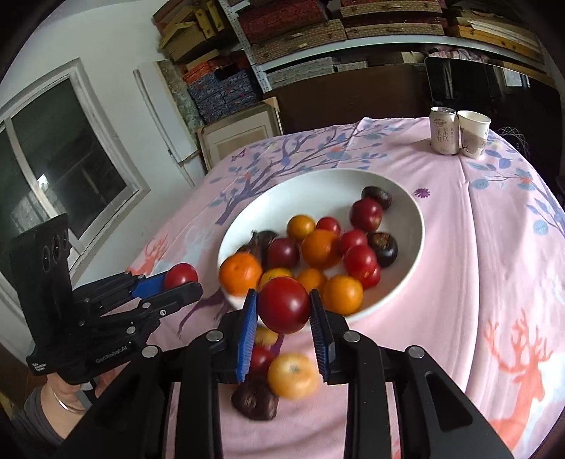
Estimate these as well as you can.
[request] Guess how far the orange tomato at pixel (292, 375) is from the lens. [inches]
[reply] It's about 5.8 inches away.
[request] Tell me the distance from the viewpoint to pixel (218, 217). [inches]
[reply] Depth: 16.8 inches.
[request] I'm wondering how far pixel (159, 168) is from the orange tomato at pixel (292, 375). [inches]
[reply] Best guess: 59.0 inches.
